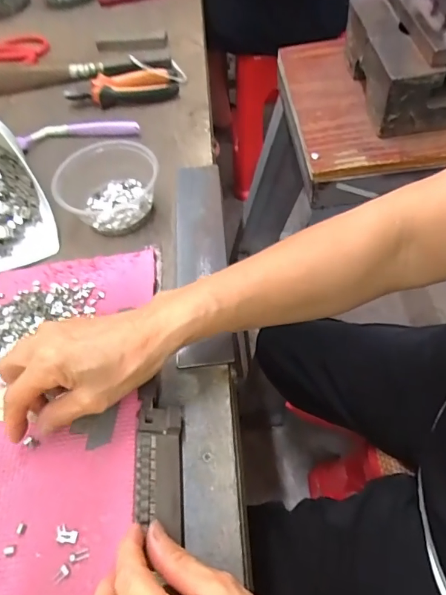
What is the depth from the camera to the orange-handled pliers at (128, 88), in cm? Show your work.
Opposite edges: (64, 95), (178, 83)
Real span across the line of sight ~ 15.7 cm
Apparent span = sqrt((178 - 64)**2 + (95 - 83)**2) = 115 px
Focal length ~ 440 px
Distance from the camera = focal length * real span / apparent span = 440 * 15.7 / 115 = 60.1 cm
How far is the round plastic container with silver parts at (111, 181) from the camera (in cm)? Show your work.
Opposite edges: (51, 187), (154, 187)
Real span across the line of sight ~ 11.1 cm
Apparent span = 154 - 51 = 103 px
Distance from the camera = focal length * real span / apparent span = 440 * 11.1 / 103 = 47.4 cm
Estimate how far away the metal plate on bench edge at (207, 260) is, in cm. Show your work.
Opposite edges: (207, 165), (207, 366)
Real span across the line of sight ~ 20.1 cm
Apparent span = 366 - 165 = 201 px
Distance from the camera = focal length * real span / apparent span = 440 * 20.1 / 201 = 44.0 cm
